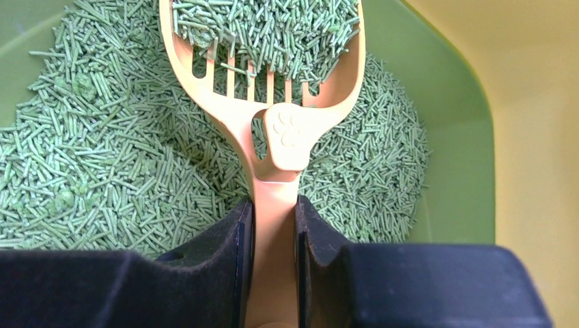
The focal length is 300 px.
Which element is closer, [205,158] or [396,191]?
[205,158]

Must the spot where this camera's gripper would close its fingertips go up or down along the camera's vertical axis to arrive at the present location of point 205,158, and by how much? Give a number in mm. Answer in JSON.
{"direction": "up", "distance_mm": 22}

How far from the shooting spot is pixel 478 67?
0.662 feet

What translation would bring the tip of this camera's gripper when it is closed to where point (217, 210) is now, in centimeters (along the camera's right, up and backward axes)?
(-3.3, -0.6, -1.6)

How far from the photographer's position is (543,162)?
0.147 metres

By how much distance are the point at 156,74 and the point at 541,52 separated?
0.215m

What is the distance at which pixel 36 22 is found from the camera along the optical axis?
0.138m

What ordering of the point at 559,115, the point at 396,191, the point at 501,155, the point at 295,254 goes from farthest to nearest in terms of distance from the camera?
the point at 396,191 → the point at 501,155 → the point at 559,115 → the point at 295,254

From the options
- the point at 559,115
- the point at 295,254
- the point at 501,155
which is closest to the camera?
the point at 295,254

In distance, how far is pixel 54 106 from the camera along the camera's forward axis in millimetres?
148

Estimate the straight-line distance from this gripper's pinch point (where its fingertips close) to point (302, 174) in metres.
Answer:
0.059

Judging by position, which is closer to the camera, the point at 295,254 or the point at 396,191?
the point at 295,254

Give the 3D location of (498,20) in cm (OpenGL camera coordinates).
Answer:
(12.1, 8.5, -17.0)

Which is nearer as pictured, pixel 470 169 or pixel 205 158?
pixel 205 158

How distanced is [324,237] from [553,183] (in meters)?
0.125

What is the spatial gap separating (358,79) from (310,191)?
0.271ft

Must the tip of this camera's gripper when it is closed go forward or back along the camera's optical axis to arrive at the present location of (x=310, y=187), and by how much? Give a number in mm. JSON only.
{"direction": "forward", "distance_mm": 53}

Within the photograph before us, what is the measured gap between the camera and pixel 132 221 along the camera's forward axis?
0.477 feet

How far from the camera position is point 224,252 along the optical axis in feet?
0.253

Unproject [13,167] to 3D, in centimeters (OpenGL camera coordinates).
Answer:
(-13.2, 0.0, -14.0)

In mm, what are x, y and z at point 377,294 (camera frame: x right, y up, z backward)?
(9, -13, -31)

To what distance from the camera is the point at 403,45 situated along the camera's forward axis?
21.6 cm

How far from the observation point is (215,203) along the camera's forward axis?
166mm

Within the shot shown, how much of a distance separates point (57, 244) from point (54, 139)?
2.04 inches

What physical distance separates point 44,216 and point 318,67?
151 mm

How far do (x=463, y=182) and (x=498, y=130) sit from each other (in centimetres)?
3.9

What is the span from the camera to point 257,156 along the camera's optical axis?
0.129 meters
